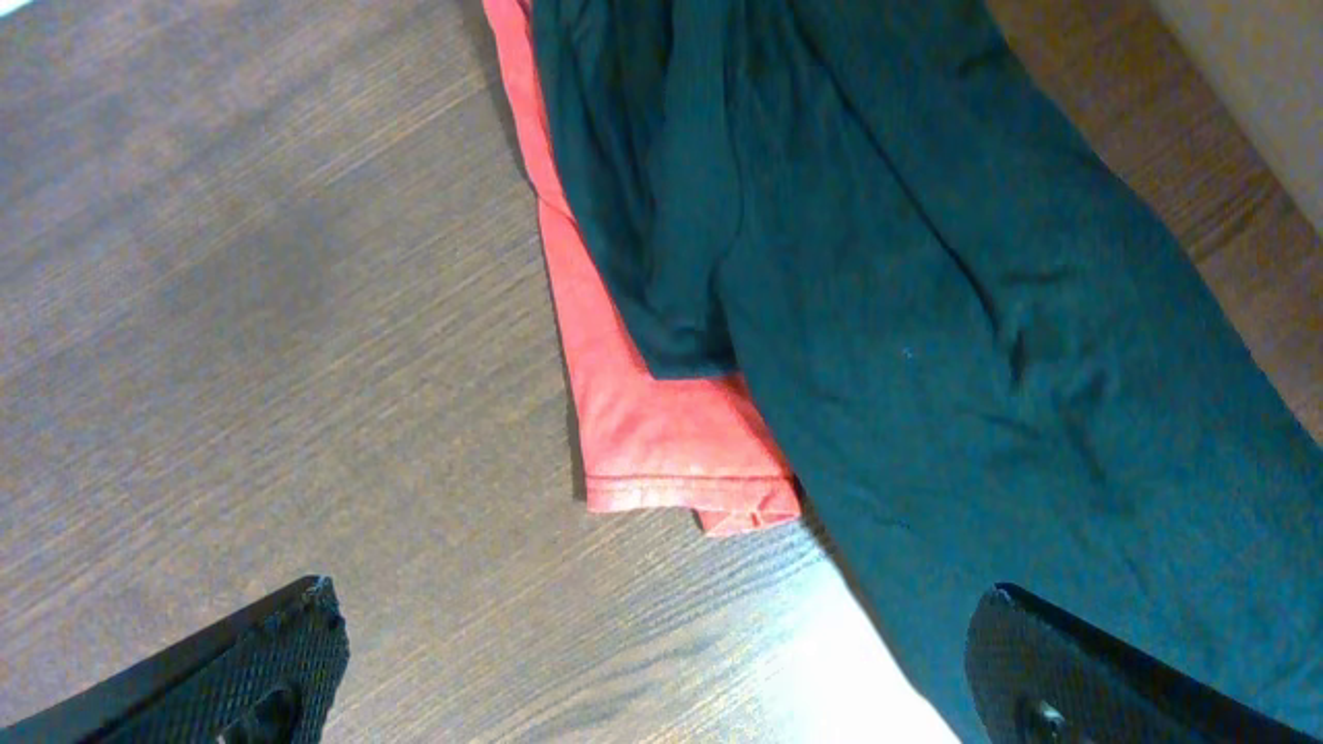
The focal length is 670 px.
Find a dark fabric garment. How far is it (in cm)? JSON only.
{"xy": [865, 228], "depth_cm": 28.8}
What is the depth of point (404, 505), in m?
0.301
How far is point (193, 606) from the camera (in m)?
0.293
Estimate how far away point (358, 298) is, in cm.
30.9
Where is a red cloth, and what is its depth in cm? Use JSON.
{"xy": [677, 447], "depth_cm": 29.9}
